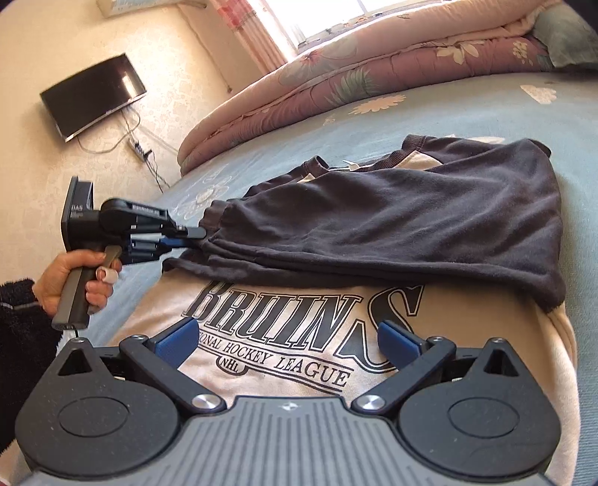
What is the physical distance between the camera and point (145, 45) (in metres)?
1.56

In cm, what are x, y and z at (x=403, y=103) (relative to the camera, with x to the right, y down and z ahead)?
(25.0, -33.7, 50.8)

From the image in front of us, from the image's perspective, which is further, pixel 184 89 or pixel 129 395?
pixel 184 89

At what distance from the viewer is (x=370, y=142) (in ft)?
1.32

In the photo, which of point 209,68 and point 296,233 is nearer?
point 296,233

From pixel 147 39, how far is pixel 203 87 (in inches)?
28.53

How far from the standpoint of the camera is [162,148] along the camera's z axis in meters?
1.80

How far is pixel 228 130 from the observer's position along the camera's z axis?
1.09 metres

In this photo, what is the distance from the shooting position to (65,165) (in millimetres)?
1252

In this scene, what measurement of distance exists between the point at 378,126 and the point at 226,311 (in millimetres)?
412

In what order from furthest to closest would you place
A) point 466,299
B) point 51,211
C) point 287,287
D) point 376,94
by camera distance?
point 51,211, point 376,94, point 287,287, point 466,299

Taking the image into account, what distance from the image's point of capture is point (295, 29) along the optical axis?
1.94 m

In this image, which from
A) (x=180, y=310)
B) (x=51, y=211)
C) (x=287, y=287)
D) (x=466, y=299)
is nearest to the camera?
(x=466, y=299)

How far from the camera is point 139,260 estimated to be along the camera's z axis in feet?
1.15

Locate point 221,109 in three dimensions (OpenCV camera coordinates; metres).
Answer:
(-0.300, -0.650, 1.081)

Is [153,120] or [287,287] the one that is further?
[153,120]

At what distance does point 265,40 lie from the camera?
74.73 inches

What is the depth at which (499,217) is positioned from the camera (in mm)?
141

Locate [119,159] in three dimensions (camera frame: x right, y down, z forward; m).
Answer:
(-1.149, -0.659, 1.550)

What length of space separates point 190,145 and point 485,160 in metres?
1.40

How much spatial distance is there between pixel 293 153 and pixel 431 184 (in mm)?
374

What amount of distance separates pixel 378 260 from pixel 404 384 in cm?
13.3

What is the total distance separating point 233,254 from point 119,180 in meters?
1.74
